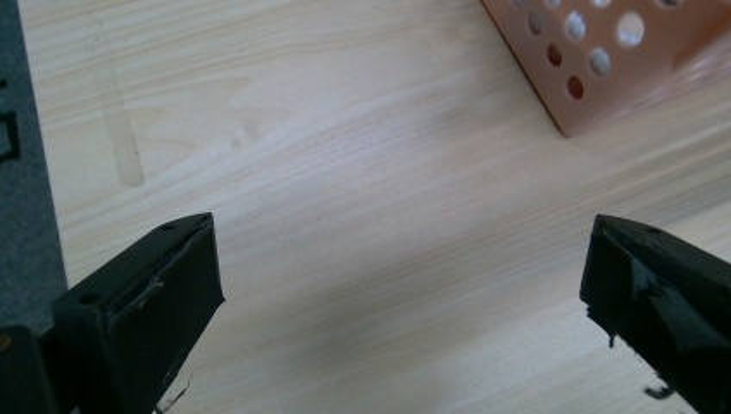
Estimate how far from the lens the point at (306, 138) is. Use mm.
Approx. 157 millimetres
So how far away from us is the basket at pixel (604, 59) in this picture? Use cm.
Approx. 12.0 centimetres
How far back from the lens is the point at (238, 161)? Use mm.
Approx. 154 millimetres
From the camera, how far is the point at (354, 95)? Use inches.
Approx. 6.4 inches
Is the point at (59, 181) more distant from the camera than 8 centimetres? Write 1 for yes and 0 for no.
1
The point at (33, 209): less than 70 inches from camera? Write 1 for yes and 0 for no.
1
